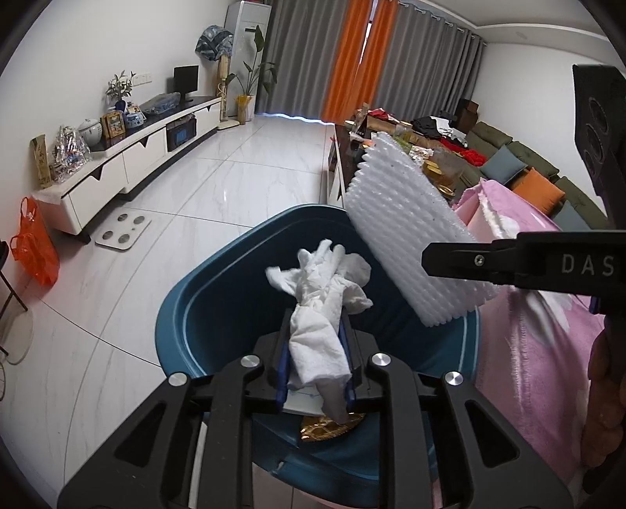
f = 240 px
Query: camera to the spot at pixel (297, 202) distance pls
Give it in meters. Format: JSON
Result: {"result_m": 1.35}
Query: Find the depth of the spot at pixel (286, 113). Give it in meters. Format: JSON
Result: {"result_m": 2.98}
Query: Checking: how far is the spot at pixel (299, 117) from my camera right now? Give it in meters. Format: JSON
Result: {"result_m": 3.02}
Query: Between the spot at pixel (299, 117) and the spot at pixel (500, 125), how far is it? Give it in meters. Format: JSON
Result: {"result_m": 2.75}
Query: I want to know how far the spot at pixel (500, 125) is from the camera. Give it in meters. Format: JSON
Result: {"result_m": 1.98}
